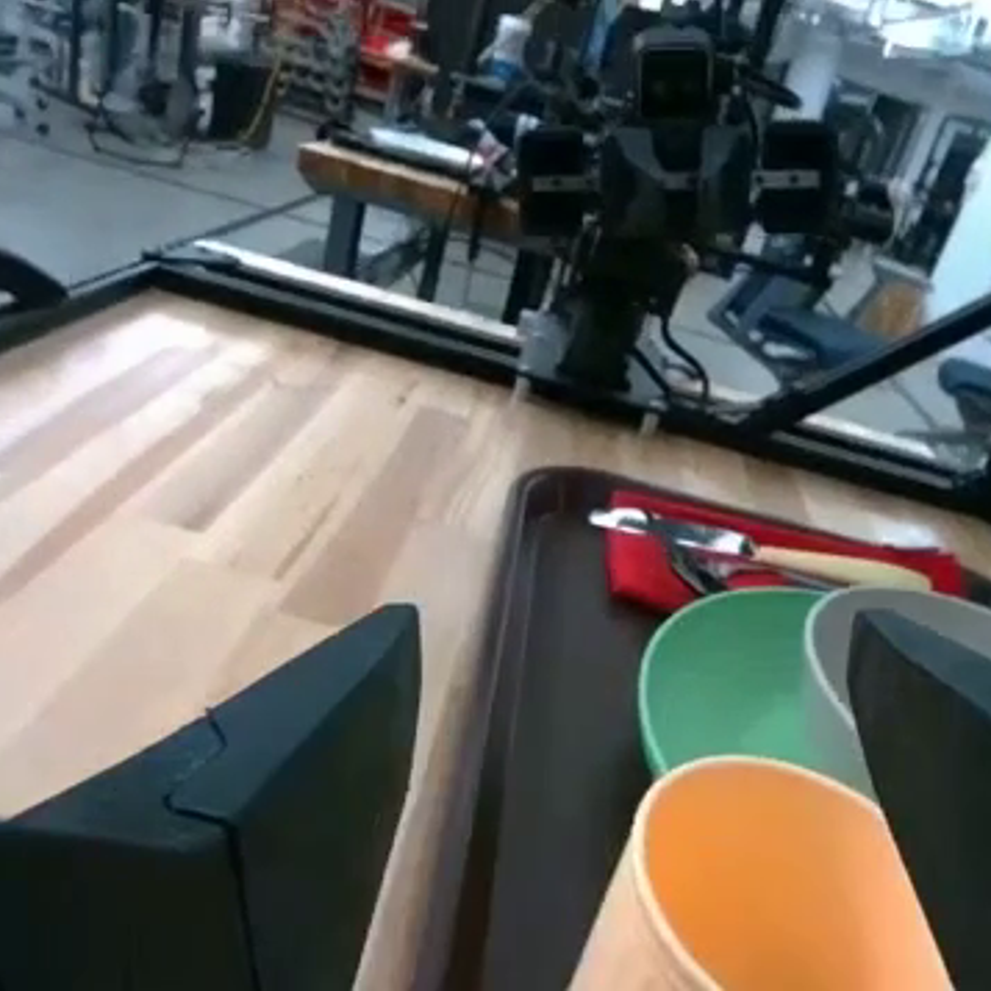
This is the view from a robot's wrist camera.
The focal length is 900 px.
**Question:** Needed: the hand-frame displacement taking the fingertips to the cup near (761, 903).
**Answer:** 4.2 cm to the right; 12.9 cm down; 9.3 cm forward.

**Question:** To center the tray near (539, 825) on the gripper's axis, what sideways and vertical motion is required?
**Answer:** 2.0 cm to the left; 16.4 cm down.

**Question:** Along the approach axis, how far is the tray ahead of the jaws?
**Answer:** Approx. 16.6 cm.

